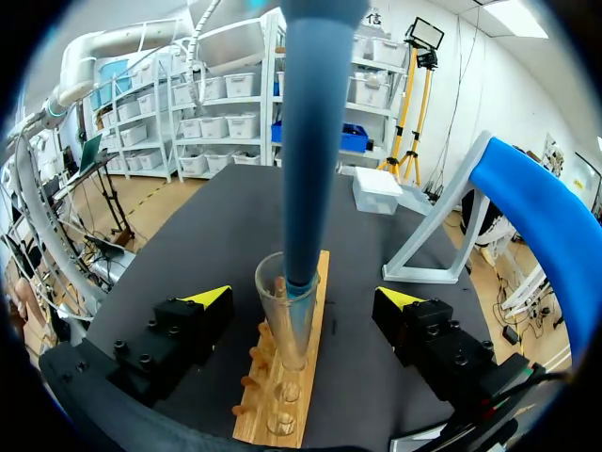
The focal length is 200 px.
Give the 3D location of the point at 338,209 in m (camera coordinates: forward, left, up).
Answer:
(0.470, -0.079, 0.025)

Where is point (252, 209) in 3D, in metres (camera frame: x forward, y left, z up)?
(0.447, 0.121, 0.024)

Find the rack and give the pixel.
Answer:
(283,396)

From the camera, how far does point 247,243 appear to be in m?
0.36

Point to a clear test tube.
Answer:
(287,325)

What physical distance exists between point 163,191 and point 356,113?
7.997 feet

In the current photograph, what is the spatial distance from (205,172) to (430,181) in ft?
9.13

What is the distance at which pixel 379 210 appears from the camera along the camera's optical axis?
1.521 ft

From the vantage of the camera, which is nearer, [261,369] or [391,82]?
[261,369]

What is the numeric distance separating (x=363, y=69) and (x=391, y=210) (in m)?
1.73

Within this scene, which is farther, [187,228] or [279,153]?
[279,153]

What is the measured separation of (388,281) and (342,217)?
188 mm

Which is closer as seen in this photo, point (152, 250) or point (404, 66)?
point (152, 250)

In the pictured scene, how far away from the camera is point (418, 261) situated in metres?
0.34

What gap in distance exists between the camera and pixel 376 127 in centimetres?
196.0

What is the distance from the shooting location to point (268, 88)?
1.43 m

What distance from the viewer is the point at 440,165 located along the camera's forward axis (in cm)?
201.2

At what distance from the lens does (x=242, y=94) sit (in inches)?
59.80

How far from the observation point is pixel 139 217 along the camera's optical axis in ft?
5.05

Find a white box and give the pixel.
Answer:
(376,188)
